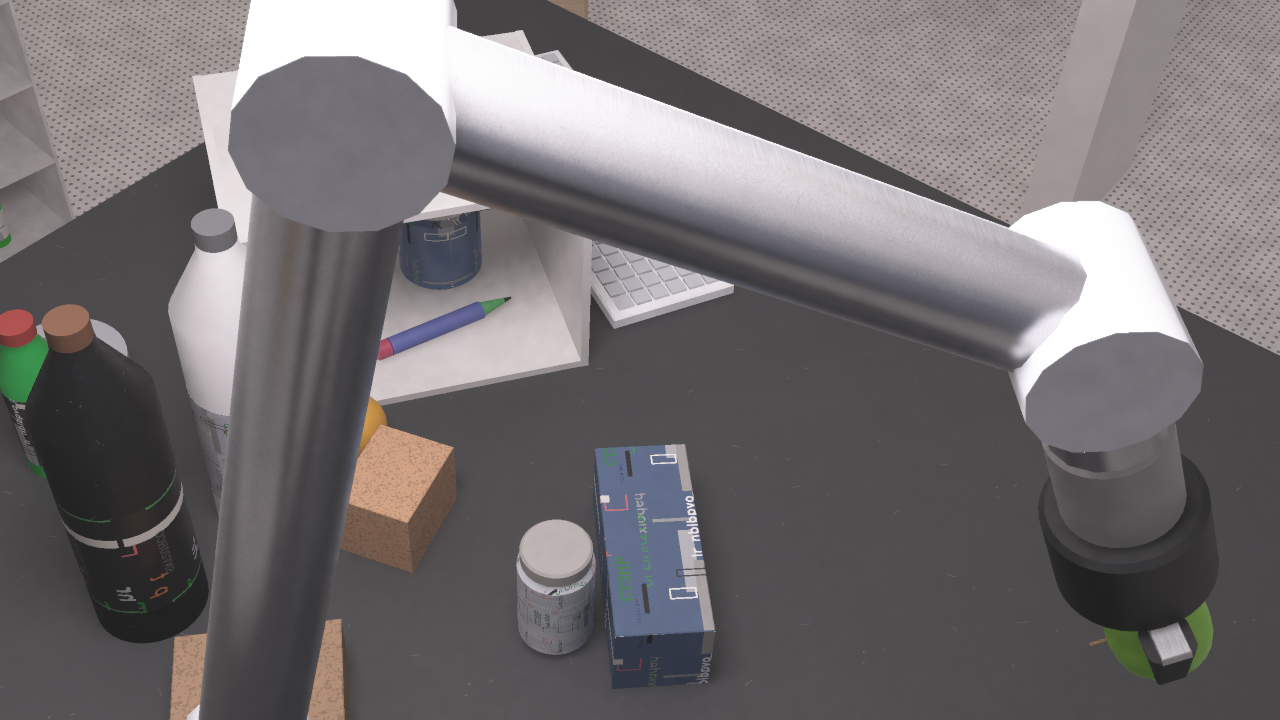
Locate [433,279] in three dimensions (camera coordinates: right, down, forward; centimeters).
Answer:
(-19.8, -7.7, 145.9)

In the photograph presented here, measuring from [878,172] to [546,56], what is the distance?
15.94 inches

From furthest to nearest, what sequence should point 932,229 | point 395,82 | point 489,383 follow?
point 489,383
point 932,229
point 395,82

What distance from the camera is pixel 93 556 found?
1.11 m

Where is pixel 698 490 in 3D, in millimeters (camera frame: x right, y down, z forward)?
(51, 114, 1325)

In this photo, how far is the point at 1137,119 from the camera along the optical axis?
9.363ft

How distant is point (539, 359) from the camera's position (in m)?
1.42

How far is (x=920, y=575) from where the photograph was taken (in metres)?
1.27

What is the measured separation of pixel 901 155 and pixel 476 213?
1728 millimetres

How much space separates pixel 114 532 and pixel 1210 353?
1.01 metres

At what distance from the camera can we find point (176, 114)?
299.3cm

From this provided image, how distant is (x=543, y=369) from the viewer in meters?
1.41

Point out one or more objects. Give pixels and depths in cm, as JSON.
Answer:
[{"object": "jar", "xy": [555, 587], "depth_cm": 113.7}, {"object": "marker", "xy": [437, 327], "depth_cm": 141.9}]

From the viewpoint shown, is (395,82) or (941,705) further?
(941,705)

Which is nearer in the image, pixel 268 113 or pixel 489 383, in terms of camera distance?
pixel 268 113

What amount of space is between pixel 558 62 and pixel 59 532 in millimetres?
780

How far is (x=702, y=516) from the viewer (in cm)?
130.5

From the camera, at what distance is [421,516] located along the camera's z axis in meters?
1.23
